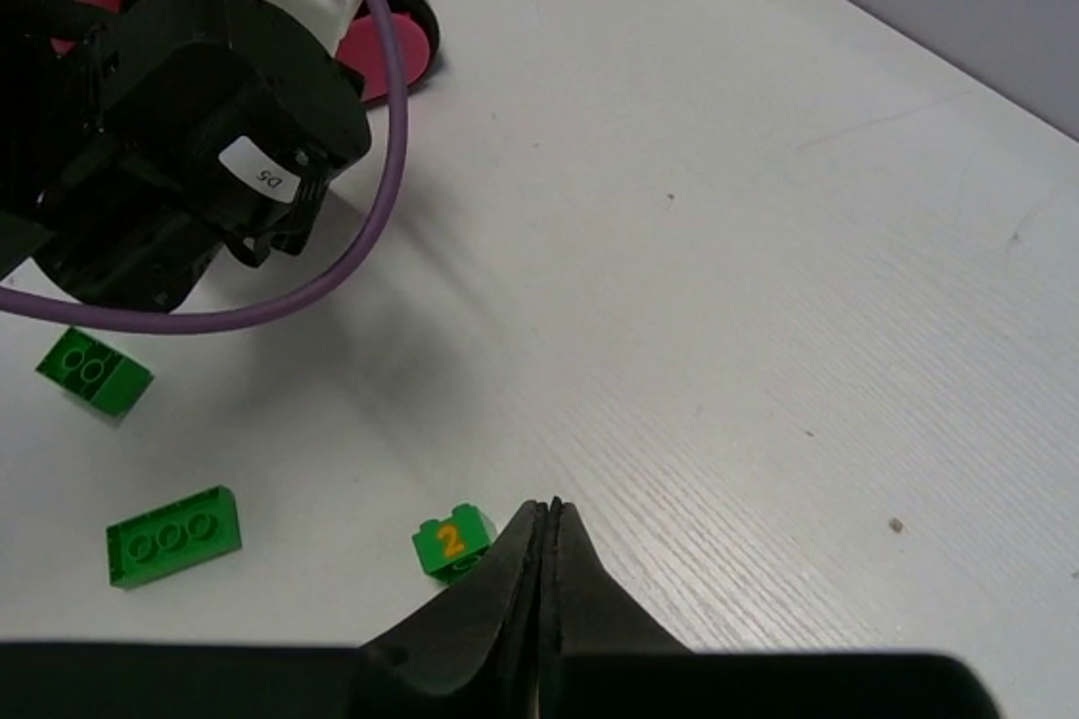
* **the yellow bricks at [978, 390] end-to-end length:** no yellow bricks visible
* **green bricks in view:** yes
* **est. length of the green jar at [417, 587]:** not found
